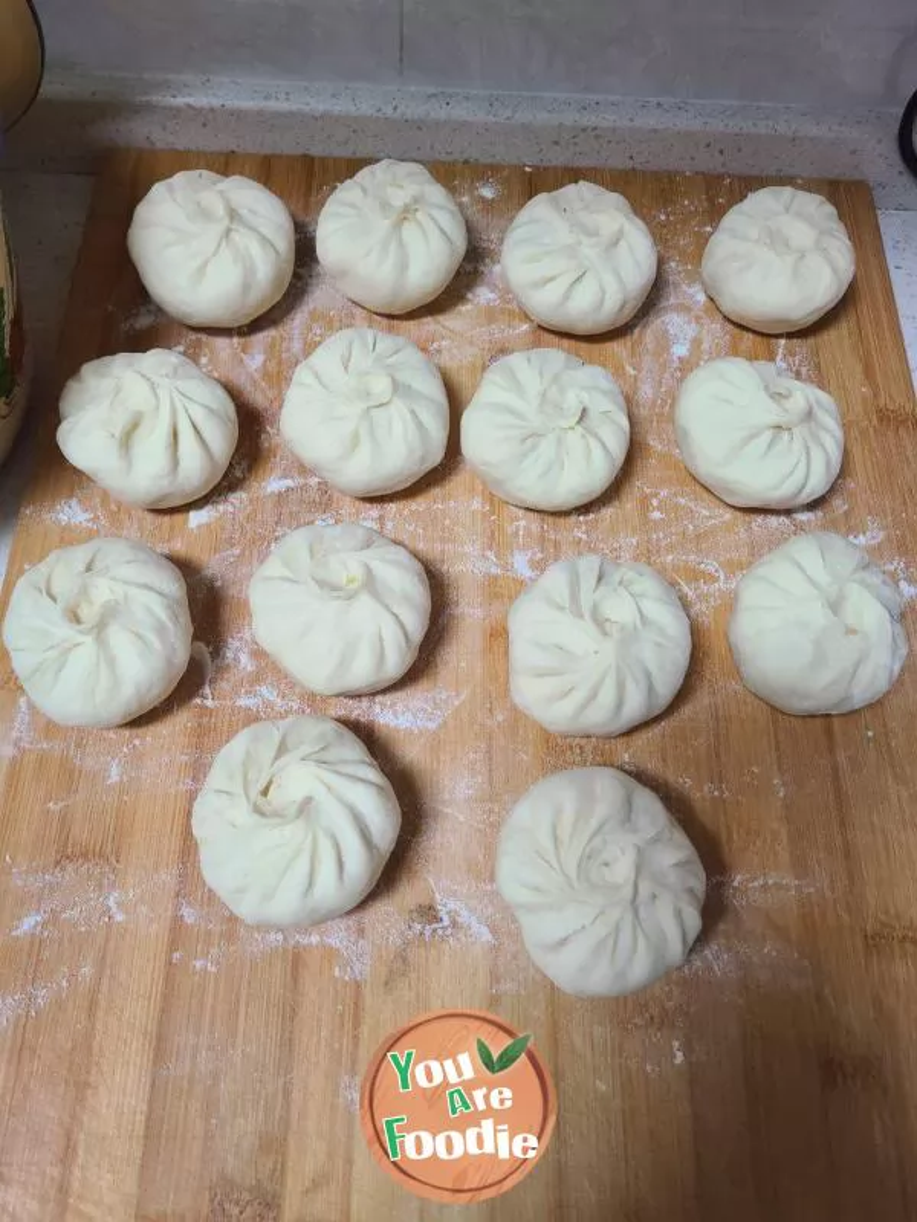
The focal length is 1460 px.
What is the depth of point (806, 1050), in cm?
53.2
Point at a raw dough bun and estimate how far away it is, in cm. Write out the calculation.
Pixel: (601, 882)
Edge pixels: (552, 775), (644, 986)
Size in the image = sqrt((644 - 552)**2 + (986 - 775)**2) = 230 px
Real size ~ 8.3 cm
Depth = focal length * real size / size in the image = 1460 * 8.3 / 230 = 52.7 cm
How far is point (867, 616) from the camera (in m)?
0.569
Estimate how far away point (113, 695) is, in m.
0.549
